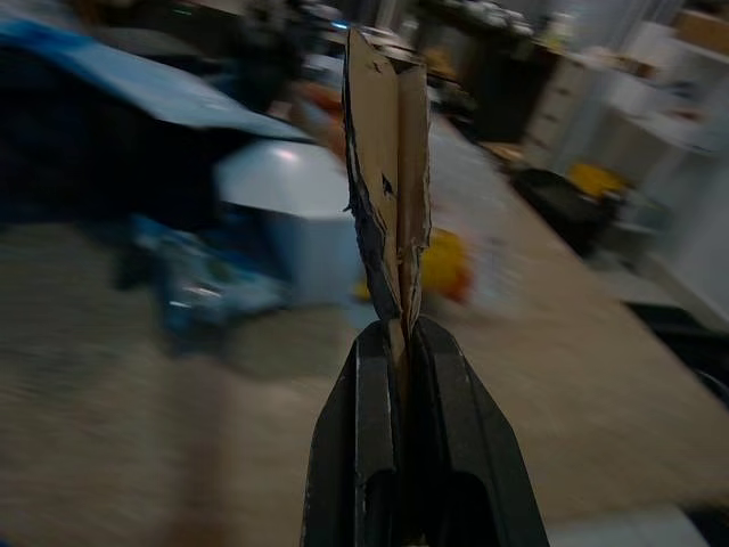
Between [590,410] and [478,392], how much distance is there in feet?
0.91

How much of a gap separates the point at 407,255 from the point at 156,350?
0.19m

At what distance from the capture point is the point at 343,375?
8.4cm

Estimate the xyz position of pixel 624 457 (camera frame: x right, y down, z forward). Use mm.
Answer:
(163, 118, 289)

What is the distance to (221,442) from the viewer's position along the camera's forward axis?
0.711 feet

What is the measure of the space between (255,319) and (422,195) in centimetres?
18.5

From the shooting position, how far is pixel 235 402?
0.23 meters

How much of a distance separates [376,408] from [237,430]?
171 mm

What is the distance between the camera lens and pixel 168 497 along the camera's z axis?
7.64 inches

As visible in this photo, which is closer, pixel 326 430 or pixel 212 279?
pixel 326 430

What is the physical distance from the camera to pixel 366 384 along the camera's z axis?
0.08 meters

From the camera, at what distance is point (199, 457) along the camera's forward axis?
20.9 cm

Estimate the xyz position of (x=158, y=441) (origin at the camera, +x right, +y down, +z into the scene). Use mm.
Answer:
(-92, 78, 208)

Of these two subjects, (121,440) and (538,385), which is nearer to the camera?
(121,440)

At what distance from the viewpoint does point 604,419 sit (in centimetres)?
30.8

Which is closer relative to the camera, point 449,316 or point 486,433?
point 486,433

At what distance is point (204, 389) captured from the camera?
0.24m

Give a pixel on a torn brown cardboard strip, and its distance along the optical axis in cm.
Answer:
[387,171], 11.7 cm
